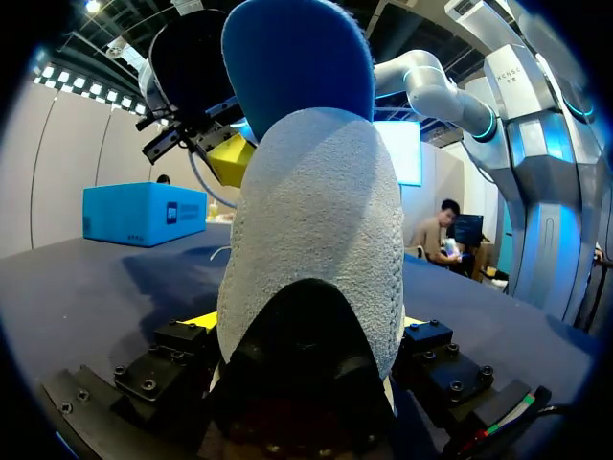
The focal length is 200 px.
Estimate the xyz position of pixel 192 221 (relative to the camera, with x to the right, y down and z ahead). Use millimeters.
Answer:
(-354, -41, 572)

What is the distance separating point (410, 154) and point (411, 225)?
80.4cm

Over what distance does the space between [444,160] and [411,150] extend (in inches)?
45.81

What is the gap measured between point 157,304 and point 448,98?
0.63 m

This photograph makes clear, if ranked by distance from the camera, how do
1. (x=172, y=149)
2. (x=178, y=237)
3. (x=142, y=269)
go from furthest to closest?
(x=172, y=149), (x=178, y=237), (x=142, y=269)

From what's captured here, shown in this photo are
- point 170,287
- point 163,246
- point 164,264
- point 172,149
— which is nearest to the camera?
point 170,287

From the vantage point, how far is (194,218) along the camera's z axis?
58.6 cm

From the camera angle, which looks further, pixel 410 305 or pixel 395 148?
pixel 395 148

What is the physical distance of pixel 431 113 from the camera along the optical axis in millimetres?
357

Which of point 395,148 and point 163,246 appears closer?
point 163,246

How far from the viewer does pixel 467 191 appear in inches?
90.68

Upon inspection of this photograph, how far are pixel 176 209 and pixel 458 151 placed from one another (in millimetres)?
3929

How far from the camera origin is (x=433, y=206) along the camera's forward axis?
84.26 inches

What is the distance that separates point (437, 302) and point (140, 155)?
2666 millimetres

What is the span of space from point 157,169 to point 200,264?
2.46 m

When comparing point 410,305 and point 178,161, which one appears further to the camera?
point 178,161

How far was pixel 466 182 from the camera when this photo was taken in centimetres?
230.0

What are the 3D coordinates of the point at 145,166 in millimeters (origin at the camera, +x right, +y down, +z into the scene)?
(-1878, -807, 1731)

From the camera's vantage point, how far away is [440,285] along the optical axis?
0.862 ft

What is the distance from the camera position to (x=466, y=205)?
233.5 centimetres

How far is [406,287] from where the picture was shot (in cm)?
26.1

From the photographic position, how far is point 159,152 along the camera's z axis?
4.36 inches

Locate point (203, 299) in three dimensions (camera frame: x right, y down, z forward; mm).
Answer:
(-103, 66, 181)
